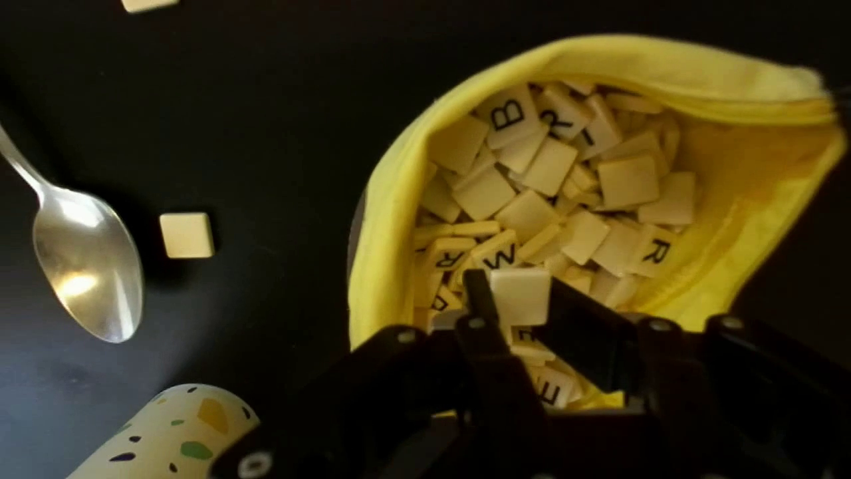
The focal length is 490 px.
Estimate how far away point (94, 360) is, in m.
0.223
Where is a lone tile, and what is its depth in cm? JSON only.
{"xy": [187, 235], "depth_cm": 20.0}
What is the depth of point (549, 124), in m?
0.164
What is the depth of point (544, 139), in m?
0.165
